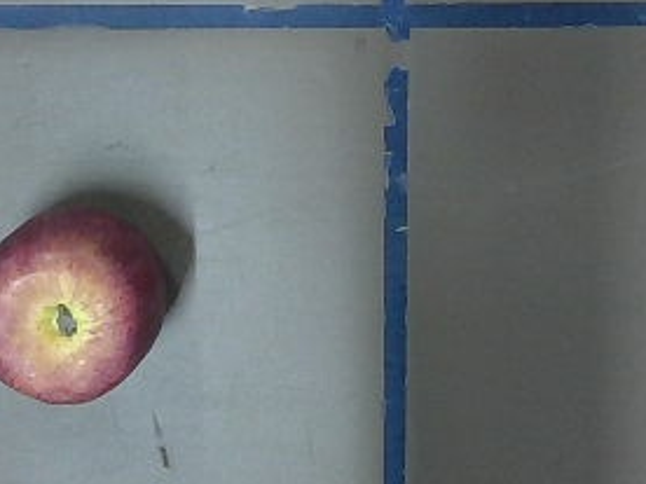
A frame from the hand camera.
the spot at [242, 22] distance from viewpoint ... 44.6 cm
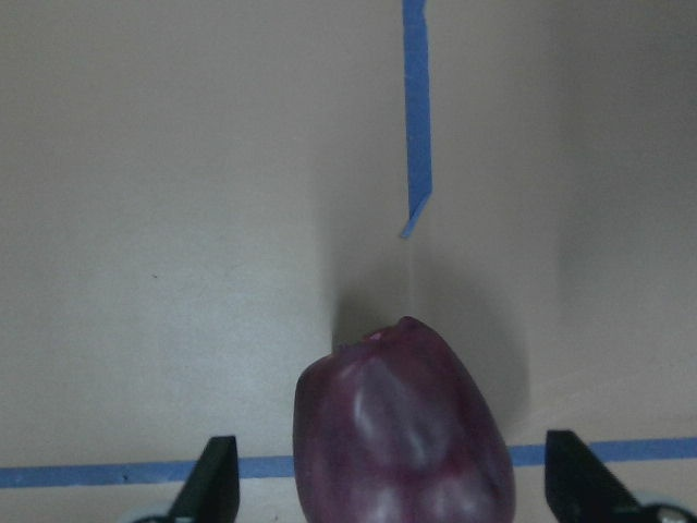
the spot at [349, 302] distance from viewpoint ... 21.5 cm
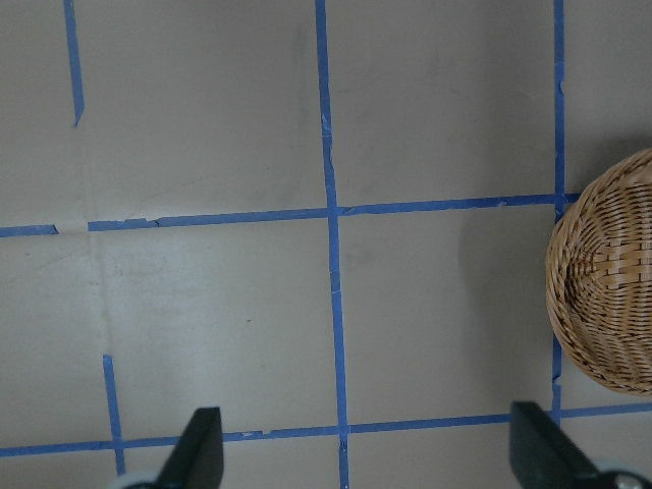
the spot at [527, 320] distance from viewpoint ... 50.9 cm
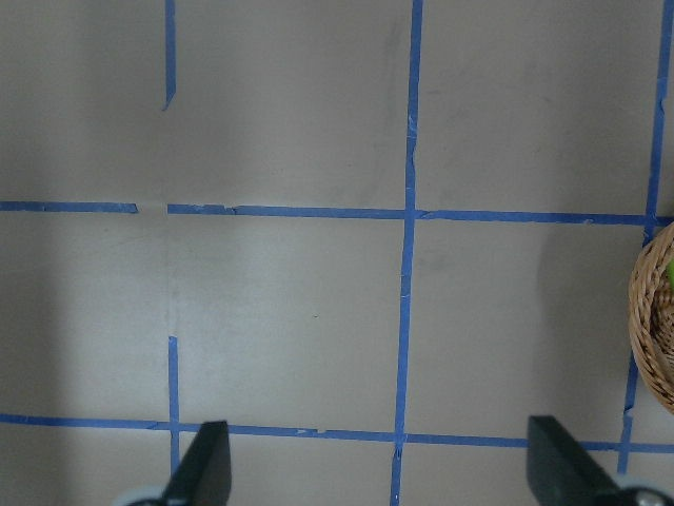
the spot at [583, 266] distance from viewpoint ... 49.2 cm
